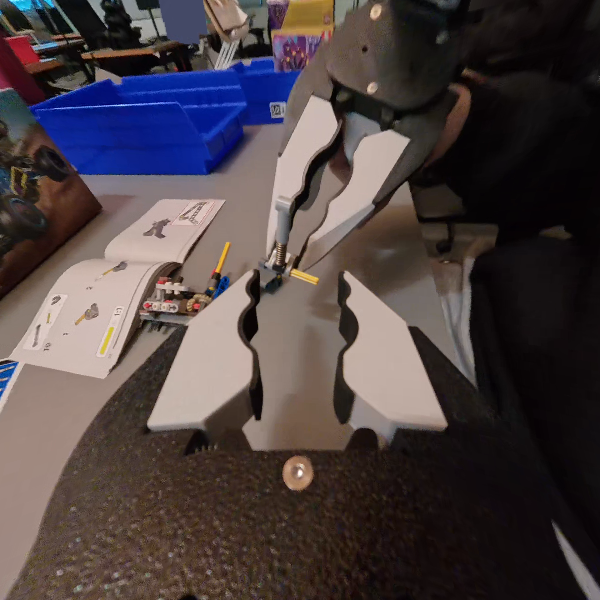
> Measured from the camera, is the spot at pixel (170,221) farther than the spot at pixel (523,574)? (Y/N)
Y
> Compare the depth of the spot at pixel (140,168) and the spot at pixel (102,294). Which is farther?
spot at pixel (140,168)
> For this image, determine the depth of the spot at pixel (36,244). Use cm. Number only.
29.5
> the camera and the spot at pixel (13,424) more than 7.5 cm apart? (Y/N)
Y
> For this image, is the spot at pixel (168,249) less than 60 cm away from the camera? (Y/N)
Y
